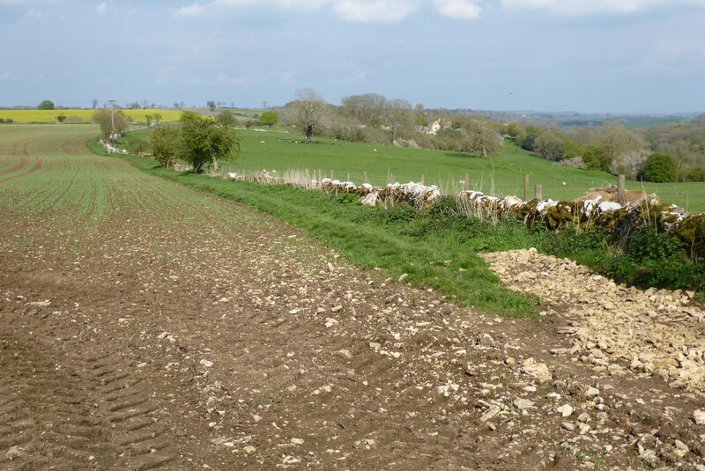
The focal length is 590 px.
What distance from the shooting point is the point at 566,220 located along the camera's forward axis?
42.4ft

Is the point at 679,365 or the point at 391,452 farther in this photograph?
the point at 679,365

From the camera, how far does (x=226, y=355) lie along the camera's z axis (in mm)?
7406

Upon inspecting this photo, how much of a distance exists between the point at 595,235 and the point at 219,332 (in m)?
7.72

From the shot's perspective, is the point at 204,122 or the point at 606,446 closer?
the point at 606,446

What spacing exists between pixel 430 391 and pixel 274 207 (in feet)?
55.2

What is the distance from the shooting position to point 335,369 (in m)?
6.94

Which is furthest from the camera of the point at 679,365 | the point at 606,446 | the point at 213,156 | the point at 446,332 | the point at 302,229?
the point at 213,156

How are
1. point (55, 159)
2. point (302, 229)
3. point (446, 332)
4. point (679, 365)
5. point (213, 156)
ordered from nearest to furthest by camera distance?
point (679, 365) < point (446, 332) < point (302, 229) < point (213, 156) < point (55, 159)

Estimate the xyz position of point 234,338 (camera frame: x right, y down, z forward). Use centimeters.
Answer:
(-161, 141, 804)

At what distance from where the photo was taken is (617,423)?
531 cm

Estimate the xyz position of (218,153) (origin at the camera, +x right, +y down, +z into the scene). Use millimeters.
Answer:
(-9812, -5984, 42812)

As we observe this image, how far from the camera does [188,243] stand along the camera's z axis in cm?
1565

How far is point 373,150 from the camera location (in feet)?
260

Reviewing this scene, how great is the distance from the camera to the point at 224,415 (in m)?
5.78

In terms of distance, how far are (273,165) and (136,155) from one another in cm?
1775

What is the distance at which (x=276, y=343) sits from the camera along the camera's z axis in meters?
7.78

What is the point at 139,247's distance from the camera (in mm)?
15023

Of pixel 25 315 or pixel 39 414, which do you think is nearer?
pixel 39 414

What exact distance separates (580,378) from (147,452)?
4.44 metres

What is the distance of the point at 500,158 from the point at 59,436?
7332 cm

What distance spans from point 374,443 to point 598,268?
268 inches

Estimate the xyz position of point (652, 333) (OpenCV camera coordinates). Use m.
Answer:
(3.77, 1.23, 7.36)
